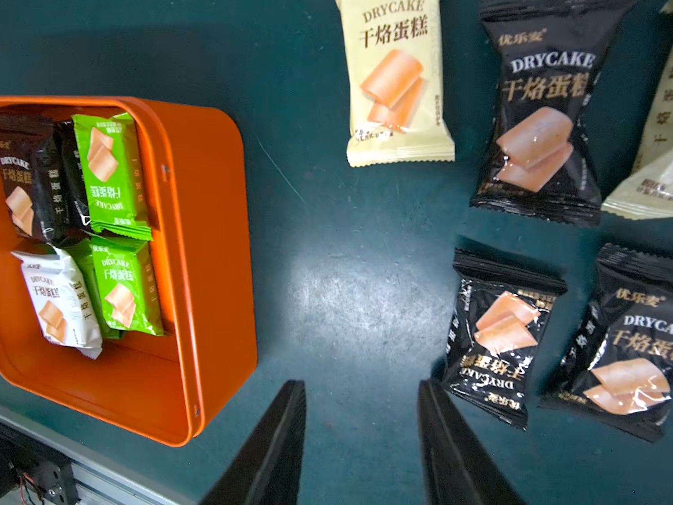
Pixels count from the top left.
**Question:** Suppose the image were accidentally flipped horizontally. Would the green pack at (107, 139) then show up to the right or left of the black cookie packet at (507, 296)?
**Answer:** Right

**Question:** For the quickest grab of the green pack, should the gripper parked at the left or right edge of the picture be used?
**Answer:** Left

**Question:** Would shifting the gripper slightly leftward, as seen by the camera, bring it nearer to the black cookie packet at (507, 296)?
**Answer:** No

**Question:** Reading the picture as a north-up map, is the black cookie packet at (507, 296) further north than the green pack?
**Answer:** No

